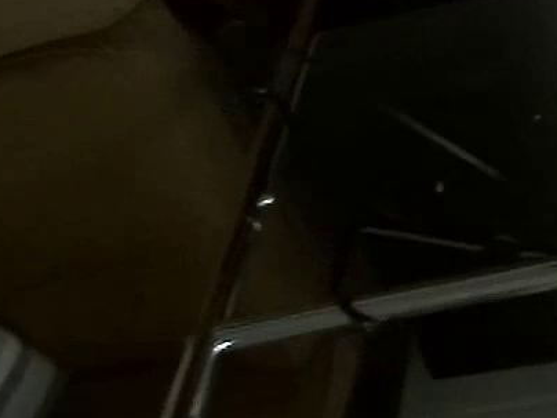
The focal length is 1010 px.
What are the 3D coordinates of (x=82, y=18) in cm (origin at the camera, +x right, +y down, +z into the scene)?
(-18.0, -18.0, 104.0)

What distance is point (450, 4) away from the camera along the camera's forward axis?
1.004 metres

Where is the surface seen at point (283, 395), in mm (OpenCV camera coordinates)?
(8, 248, 1366)

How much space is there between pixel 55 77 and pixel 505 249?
534 mm

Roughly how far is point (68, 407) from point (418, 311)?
3.174 feet

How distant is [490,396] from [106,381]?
748 mm

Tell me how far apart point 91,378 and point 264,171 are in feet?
2.565

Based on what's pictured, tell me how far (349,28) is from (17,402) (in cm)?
73.7

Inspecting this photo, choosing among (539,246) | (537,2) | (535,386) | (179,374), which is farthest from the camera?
(535,386)

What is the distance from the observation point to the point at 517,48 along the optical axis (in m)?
1.017

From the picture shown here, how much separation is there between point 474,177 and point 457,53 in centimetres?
16.8

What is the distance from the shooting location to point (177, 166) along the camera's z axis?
1.152 metres

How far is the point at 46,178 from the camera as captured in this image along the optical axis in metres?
1.207

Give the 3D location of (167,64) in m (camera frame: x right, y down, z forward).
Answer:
(-0.107, -0.146, 1.084)

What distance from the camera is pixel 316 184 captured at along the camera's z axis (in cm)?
120.5

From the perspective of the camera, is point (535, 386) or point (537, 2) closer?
point (537, 2)

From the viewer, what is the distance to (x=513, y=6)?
98.5cm

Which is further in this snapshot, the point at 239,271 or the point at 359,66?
the point at 359,66

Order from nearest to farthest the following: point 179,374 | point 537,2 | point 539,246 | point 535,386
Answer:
point 179,374
point 537,2
point 539,246
point 535,386

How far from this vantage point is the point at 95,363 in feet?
4.704

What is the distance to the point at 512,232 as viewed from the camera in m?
1.191

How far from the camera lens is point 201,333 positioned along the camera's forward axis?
711mm

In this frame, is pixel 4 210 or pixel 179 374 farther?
pixel 4 210
